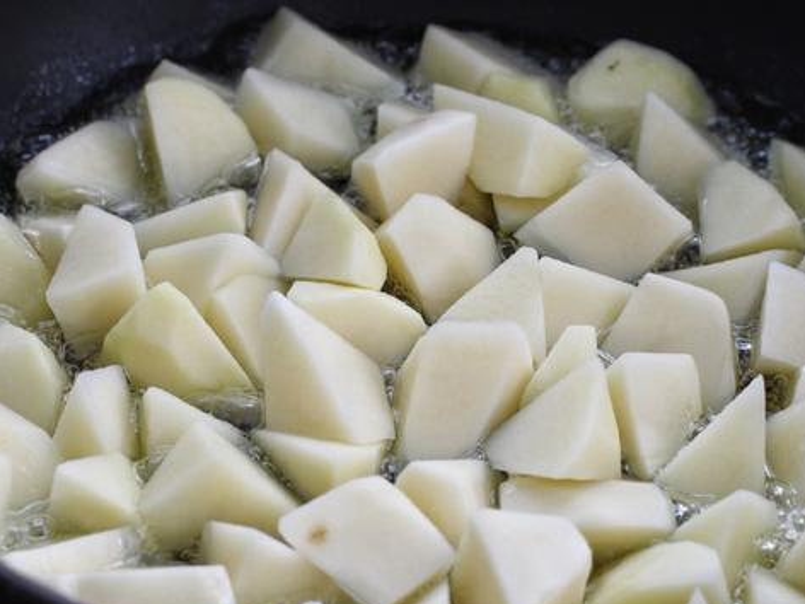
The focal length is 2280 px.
Query: To grasp the peeled potato piece @ (369, 541), what opening width is needed?
[A] 122 millimetres
[B] 26 millimetres
[C] 73 millimetres
[D] 44 millimetres
Result: B
Query: distance camera the peeled potato piece @ (369, 541)
[A] 521 millimetres
[B] 1058 millimetres
Result: A
Query: Actual length of the peeled potato piece @ (369, 541), please.
[A] 57 millimetres
[B] 38 millimetres
Result: B
